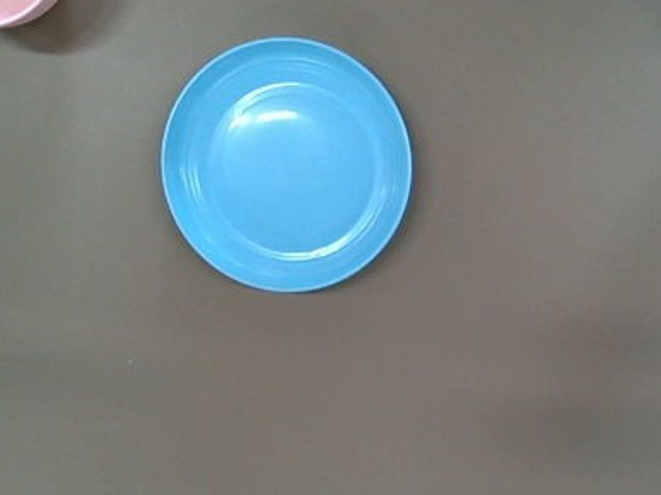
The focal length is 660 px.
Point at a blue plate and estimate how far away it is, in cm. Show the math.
Location: (287, 149)
Edge pixels: (286, 38), (286, 291)
Apparent size = 291 − 38 = 253 px
Physical size ≈ 20.1 cm
Distance = focal length × physical size / apparent size = 660 × 20.1 / 253 = 52.4 cm
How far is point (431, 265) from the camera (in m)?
0.558
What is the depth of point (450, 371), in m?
0.573
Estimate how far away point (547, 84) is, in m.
0.530
